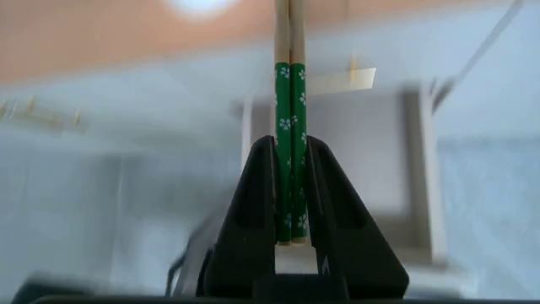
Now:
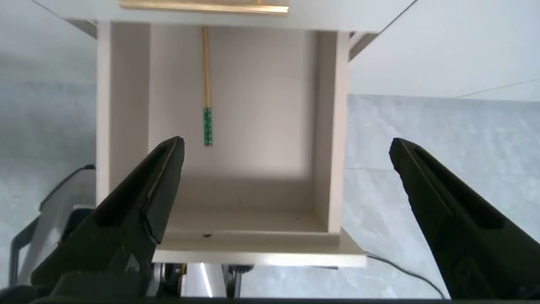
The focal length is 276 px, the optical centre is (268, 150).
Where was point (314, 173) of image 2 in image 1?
[414, 210]
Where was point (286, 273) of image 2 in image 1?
out of view
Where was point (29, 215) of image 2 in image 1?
[177, 252]
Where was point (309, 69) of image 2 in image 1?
[401, 122]
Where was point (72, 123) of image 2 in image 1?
[209, 180]
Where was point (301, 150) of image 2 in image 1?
[401, 191]
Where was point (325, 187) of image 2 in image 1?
[426, 219]
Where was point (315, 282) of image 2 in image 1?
out of view
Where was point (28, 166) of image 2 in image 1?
[178, 214]
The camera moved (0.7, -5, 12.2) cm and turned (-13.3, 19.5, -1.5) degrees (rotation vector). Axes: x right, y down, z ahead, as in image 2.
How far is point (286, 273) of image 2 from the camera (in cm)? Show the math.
Same point in image 1: out of view, so can't triangulate
Estimated depth ~ 85.2 cm
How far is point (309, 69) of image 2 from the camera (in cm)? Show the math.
Same point in image 1: (401, 122)
Lens distortion: small
With the camera's turn undone = (401, 122) rotated by (13.3, -19.5, 1.5) degrees = (303, 62)
Shift in y = 62 - 69 = -7 px, too small to triangulate
Estimated depth ~ 46.7 cm
